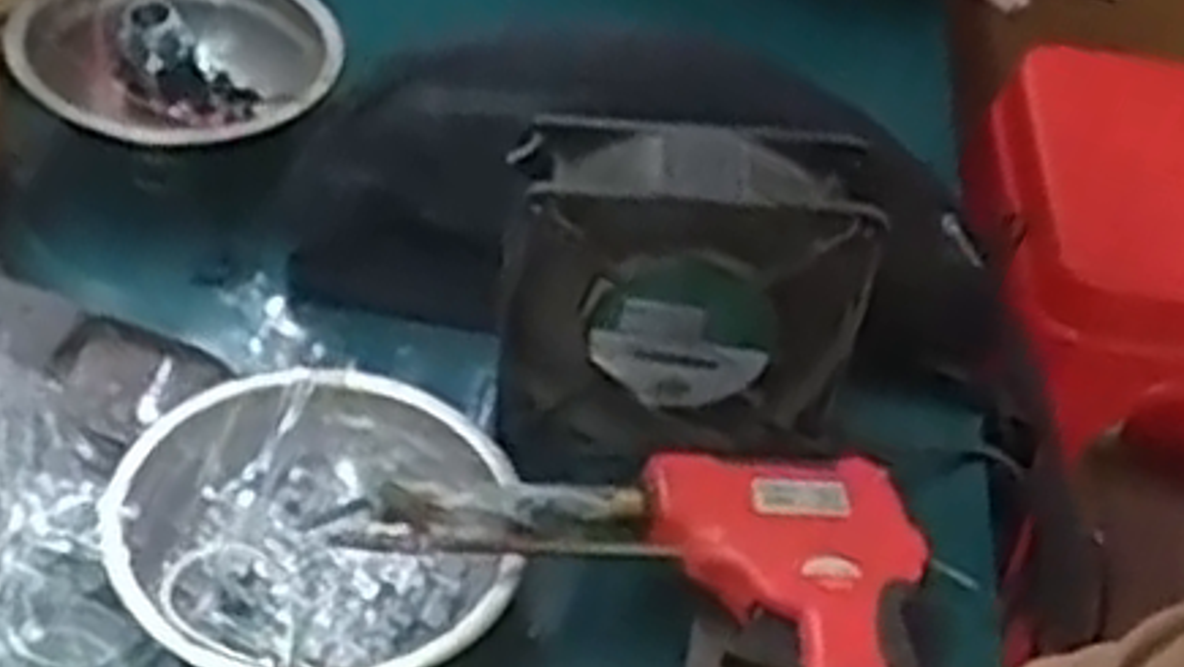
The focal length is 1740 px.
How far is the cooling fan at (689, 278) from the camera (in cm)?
59.3
